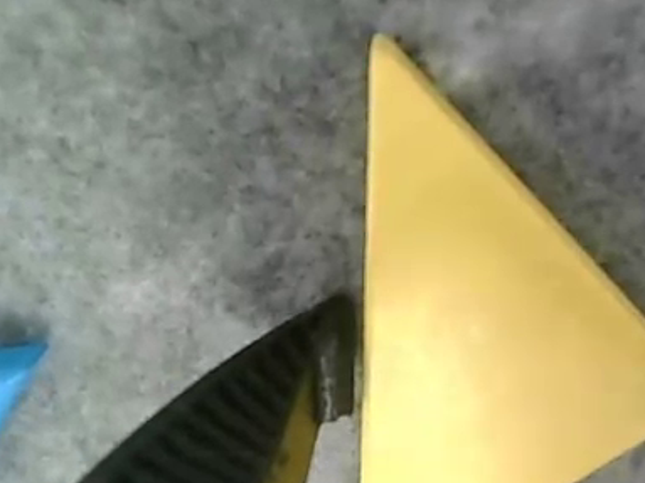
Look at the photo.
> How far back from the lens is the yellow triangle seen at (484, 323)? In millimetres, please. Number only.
106
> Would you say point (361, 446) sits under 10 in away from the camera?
yes
